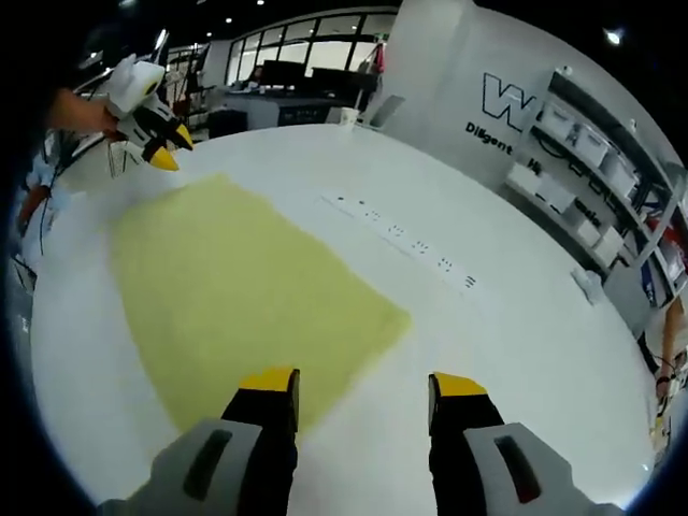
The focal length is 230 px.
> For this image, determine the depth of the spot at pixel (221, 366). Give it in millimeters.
136
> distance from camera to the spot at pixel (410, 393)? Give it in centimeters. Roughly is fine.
16
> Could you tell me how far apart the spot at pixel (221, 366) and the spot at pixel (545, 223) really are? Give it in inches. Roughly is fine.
100
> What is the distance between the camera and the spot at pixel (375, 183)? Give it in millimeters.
421
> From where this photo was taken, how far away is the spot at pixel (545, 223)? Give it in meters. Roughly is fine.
1.65
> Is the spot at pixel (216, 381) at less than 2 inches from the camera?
no
